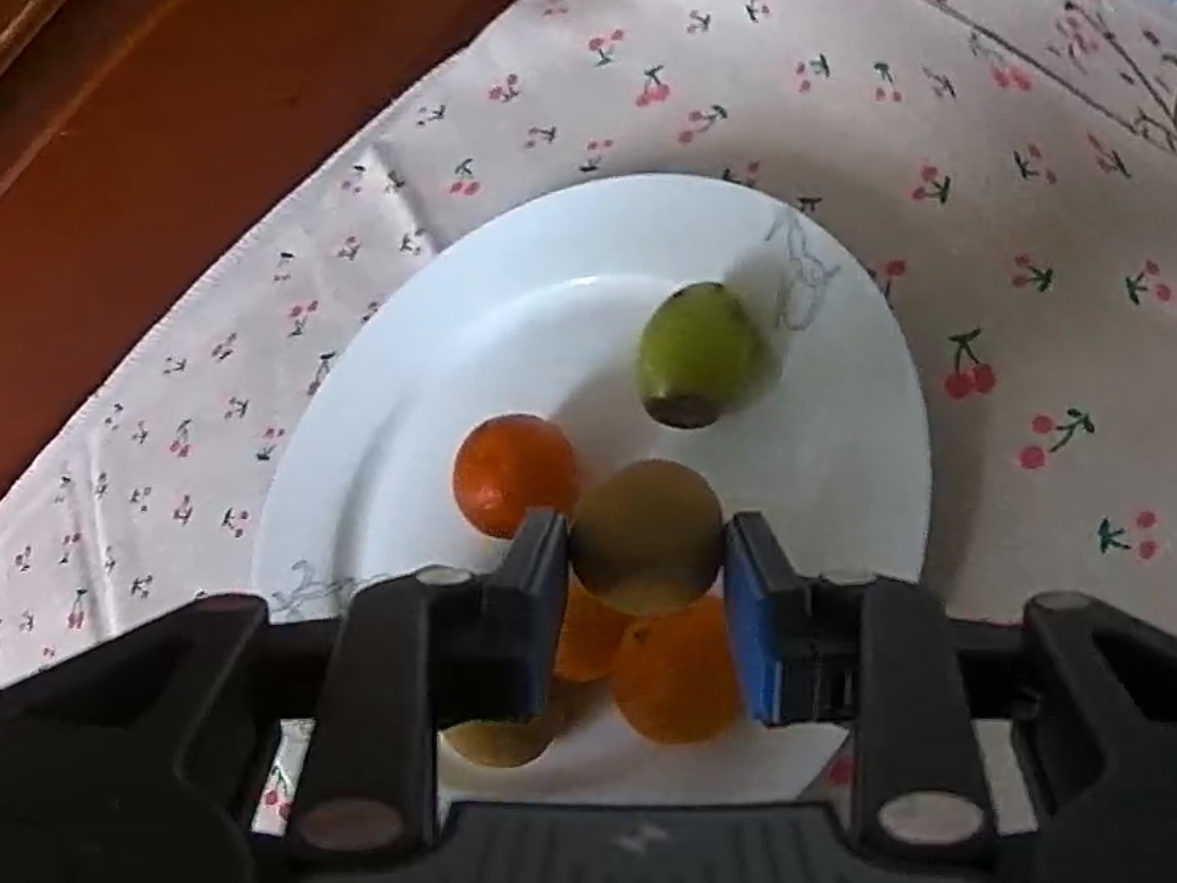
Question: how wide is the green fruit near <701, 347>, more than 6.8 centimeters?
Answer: no

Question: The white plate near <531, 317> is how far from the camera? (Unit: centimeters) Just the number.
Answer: 29.5

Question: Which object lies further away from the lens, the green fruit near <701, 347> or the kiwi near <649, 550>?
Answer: green fruit

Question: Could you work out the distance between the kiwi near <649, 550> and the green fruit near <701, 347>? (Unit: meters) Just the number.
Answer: 0.098

